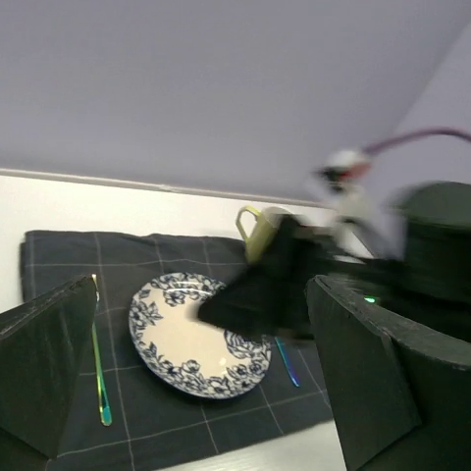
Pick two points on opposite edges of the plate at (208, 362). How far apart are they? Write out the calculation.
Actual span ≈ 20.9 cm
Edges: (151, 281), (240, 395)
Apparent span = √((240 − 151)² + (395 − 281)²) = 145 px
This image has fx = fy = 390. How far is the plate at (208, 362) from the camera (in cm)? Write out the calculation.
Distance = focal length × actual span / apparent span = 390 × 20.9 / 145 = 56.2 cm
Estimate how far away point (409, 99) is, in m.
0.913
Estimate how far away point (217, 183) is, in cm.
90.0
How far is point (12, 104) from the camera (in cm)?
63.1
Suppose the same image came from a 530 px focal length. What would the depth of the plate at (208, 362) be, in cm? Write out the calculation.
Distance = focal length × actual span / apparent span = 530 × 20.9 / 145 = 76.4 cm
